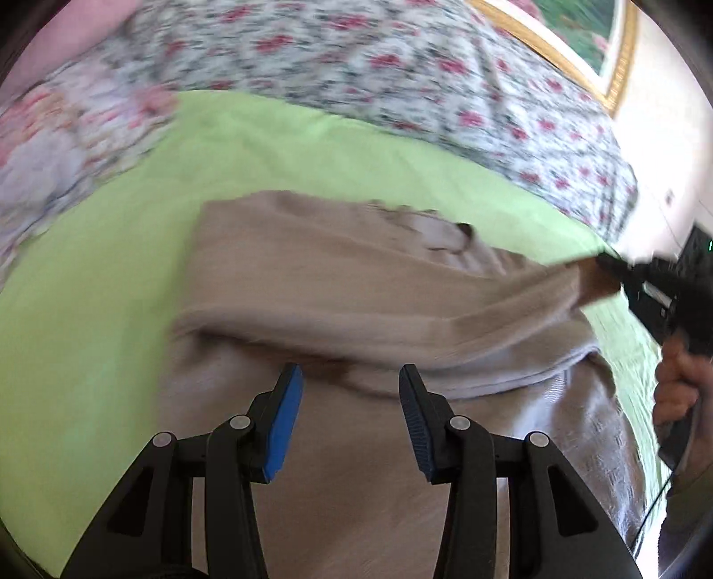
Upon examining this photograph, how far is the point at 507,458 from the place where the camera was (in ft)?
0.202

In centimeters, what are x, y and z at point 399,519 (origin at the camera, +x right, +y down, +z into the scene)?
(2.8, 13.2, 12.1)

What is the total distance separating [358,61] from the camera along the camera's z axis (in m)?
0.318

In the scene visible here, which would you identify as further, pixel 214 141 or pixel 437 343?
pixel 214 141

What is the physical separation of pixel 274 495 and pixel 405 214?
13.02 inches

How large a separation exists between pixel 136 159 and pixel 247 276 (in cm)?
32.1

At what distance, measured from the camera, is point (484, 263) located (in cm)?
34.1

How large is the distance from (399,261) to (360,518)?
226mm

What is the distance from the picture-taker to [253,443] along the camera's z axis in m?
0.070

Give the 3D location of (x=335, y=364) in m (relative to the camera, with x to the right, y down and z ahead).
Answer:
(-0.012, 0.047, 0.186)

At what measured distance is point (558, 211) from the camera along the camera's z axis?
525mm

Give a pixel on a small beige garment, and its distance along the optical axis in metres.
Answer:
(357, 285), 0.235 metres

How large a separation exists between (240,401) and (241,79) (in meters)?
0.481

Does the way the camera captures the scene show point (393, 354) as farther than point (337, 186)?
No

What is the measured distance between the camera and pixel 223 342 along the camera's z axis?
16.7 cm

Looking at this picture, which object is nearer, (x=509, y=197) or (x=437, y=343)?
(x=437, y=343)

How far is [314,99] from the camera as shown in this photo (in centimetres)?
36.8

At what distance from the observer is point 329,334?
17.9cm

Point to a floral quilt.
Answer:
[357, 58]

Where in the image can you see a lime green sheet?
[89, 276]
